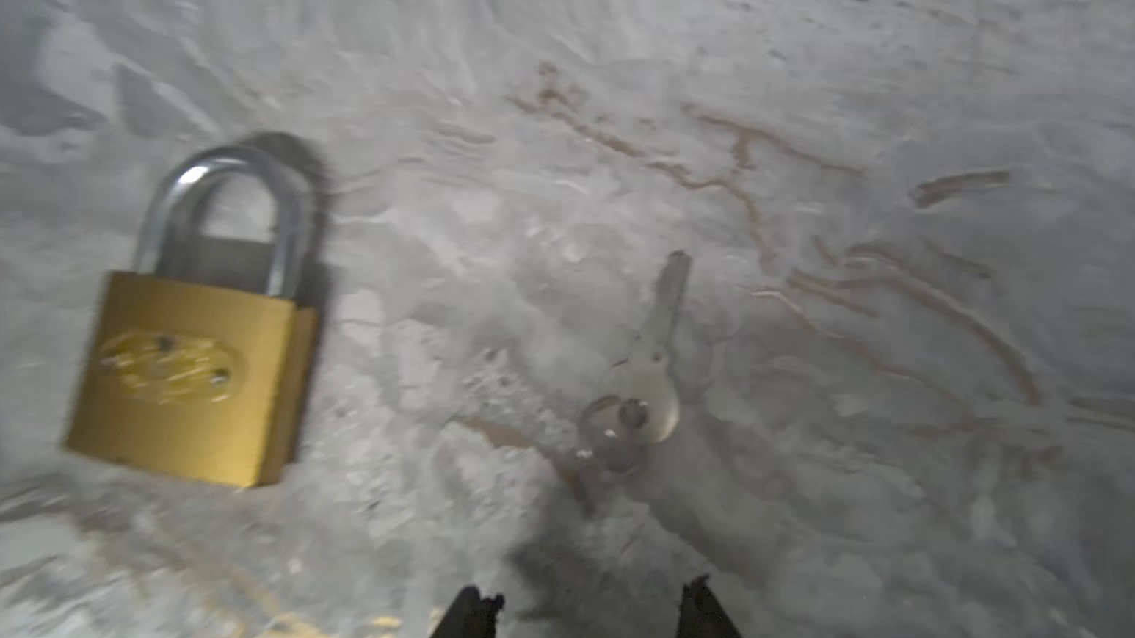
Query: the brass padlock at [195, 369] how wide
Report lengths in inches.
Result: 1.9 inches wide.
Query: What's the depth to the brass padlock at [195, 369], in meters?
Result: Maybe 0.107 meters.
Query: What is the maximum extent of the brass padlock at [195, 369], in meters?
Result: Roughly 0.072 meters at its longest.
